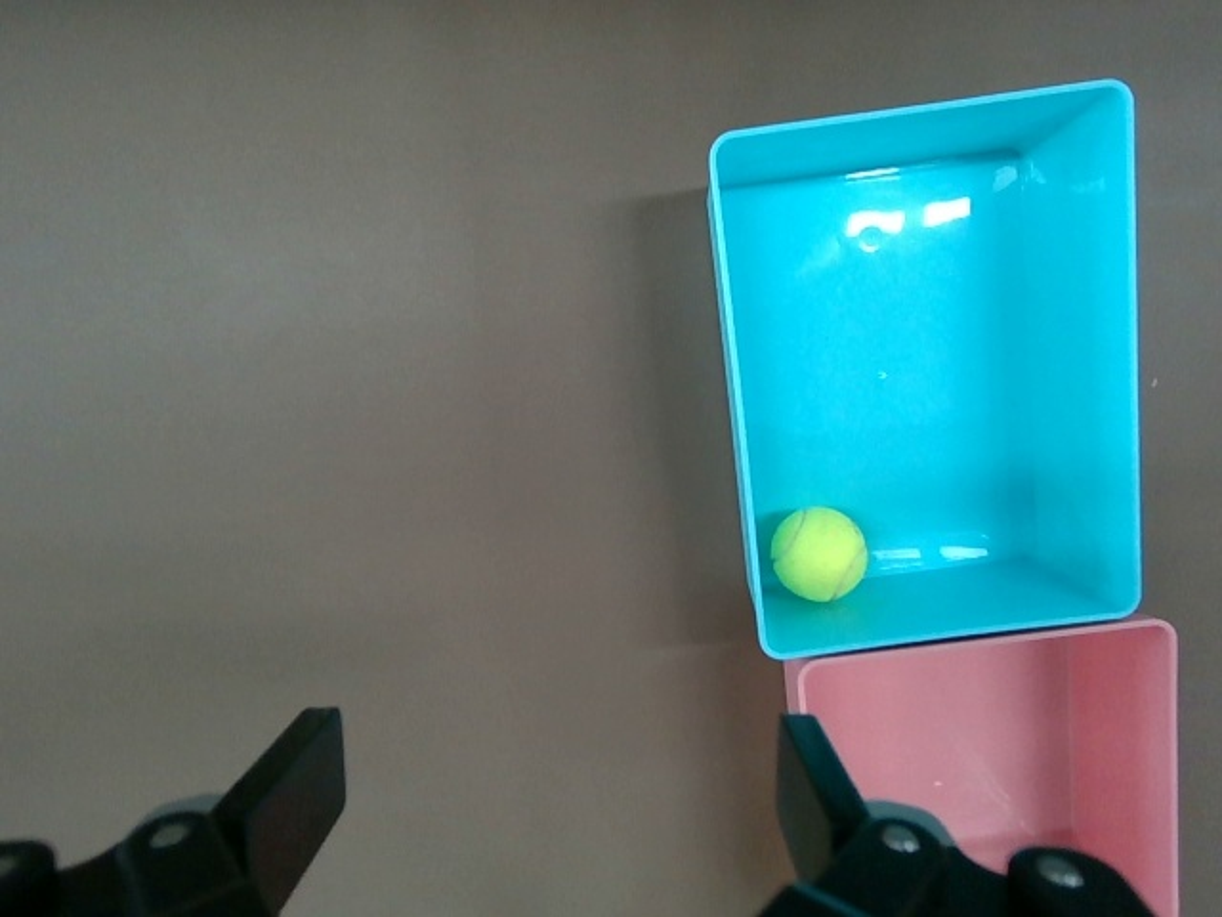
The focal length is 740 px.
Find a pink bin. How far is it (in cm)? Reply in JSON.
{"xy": [995, 763], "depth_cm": 57.4}
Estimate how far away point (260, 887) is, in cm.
11.4
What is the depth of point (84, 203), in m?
0.523
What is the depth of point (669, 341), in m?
0.533
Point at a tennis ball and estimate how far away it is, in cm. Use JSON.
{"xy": [820, 553], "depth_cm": 49.8}
